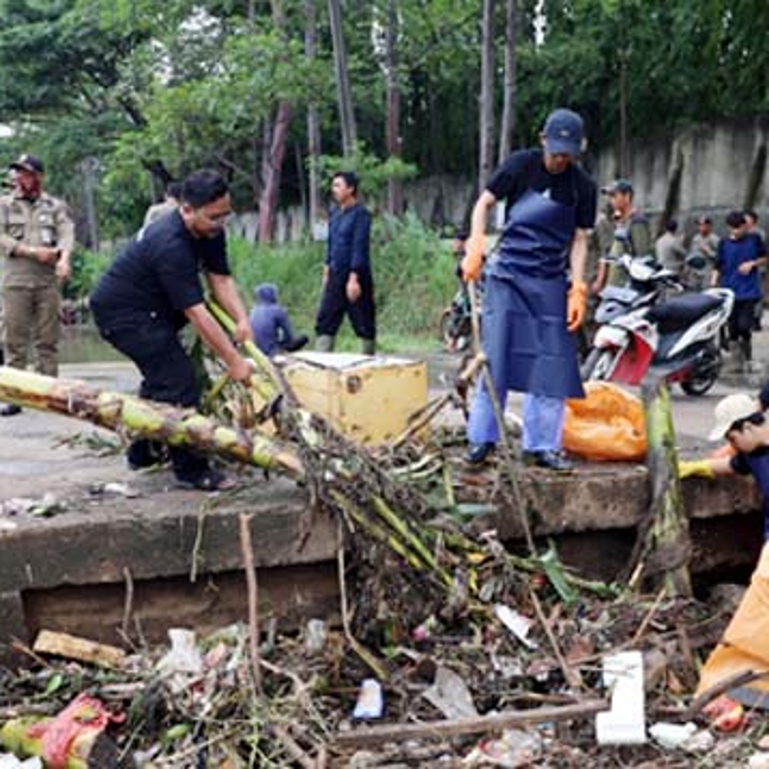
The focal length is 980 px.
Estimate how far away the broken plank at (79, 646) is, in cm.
335.0
